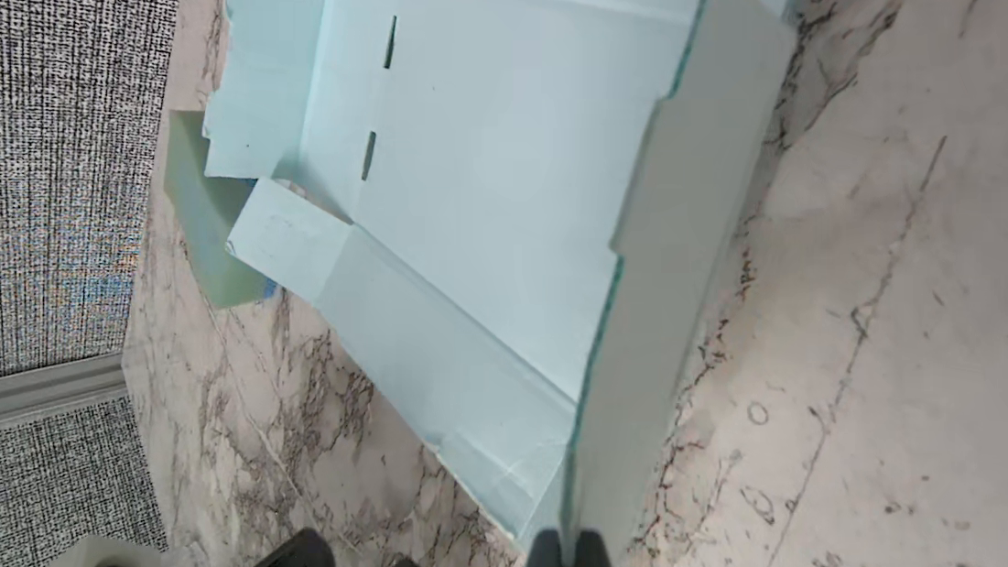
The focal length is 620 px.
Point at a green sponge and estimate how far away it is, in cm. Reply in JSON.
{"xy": [207, 198], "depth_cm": 34.1}
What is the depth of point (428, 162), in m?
0.23
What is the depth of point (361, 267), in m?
0.25
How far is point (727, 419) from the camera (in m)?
0.16
